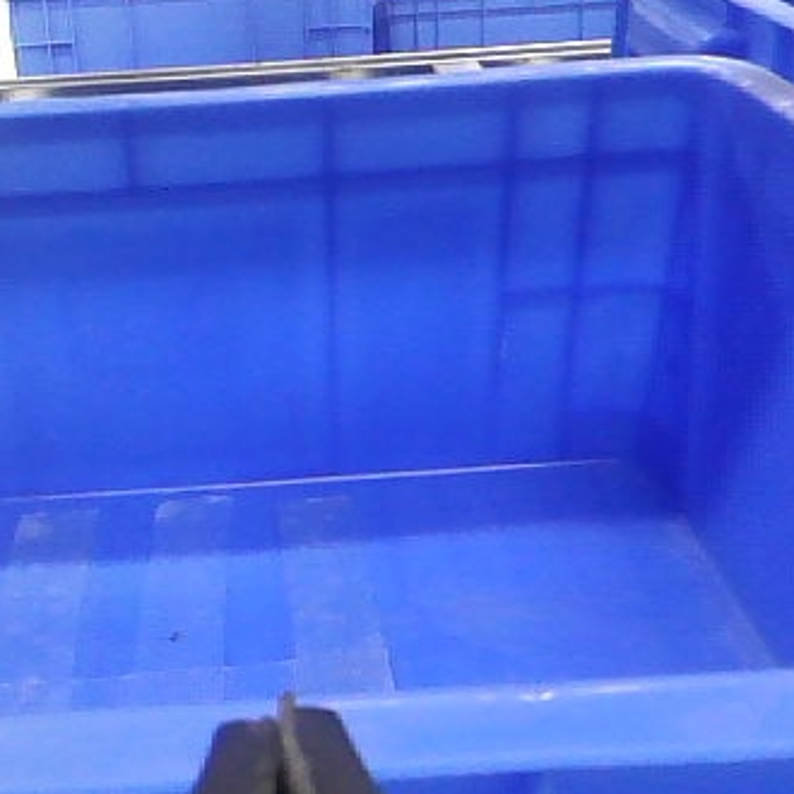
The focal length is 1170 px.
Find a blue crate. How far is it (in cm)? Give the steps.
Position in the image: (203, 13)
Edges: (13, 23), (371, 1)
Apparent size = √((371 - 13)² + (23 - 1)²) = 359 px
Actual size ≈ 31.2 cm
Depth = focal length · actual size / apparent size = 1170 · 31.2 / 359 = 101.7 cm
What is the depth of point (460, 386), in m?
0.437
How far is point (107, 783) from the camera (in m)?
0.145
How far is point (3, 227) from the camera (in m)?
0.401
